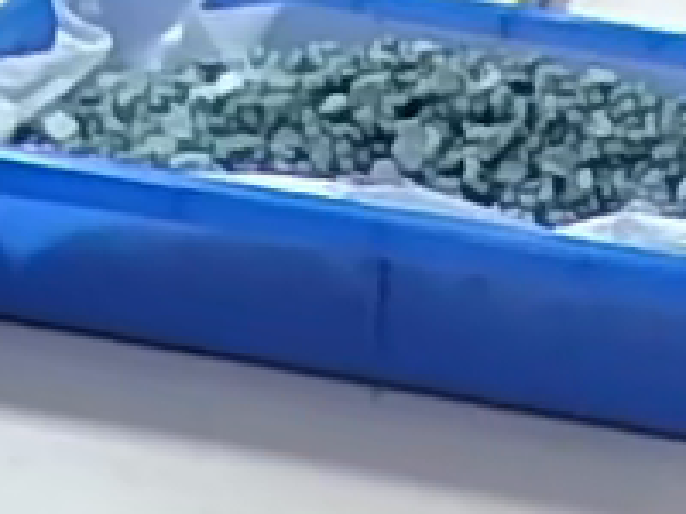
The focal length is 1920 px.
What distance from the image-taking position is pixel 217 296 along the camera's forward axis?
0.60 meters

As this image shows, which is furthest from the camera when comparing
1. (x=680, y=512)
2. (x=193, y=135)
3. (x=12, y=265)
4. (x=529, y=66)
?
(x=529, y=66)

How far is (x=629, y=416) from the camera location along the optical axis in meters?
0.58

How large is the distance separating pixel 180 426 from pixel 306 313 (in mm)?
54

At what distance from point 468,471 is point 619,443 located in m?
0.05

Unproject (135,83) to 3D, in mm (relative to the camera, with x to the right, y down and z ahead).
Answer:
(-76, -63, 704)

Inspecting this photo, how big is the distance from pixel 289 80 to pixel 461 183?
75 mm

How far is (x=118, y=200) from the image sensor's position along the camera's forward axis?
1.909ft

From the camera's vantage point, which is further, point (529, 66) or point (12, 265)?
point (529, 66)

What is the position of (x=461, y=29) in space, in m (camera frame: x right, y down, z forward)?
(0.048, -0.092, 0.769)

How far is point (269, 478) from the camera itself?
54.3cm

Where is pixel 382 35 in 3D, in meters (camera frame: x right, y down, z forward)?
(0.016, -0.087, 0.757)

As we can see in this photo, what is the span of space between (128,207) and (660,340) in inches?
6.46

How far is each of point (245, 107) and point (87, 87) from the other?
73 millimetres

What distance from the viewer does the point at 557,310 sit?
569mm

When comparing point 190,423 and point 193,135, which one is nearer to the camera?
point 190,423

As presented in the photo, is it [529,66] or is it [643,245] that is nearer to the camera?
[643,245]

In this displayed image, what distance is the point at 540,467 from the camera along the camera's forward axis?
570 millimetres

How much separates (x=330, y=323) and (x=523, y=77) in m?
0.20

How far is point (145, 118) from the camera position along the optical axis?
2.236ft

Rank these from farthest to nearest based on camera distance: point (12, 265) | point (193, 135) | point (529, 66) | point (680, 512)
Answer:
point (529, 66) → point (193, 135) → point (12, 265) → point (680, 512)

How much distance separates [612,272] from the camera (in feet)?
1.83

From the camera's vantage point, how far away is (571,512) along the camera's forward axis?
542 millimetres
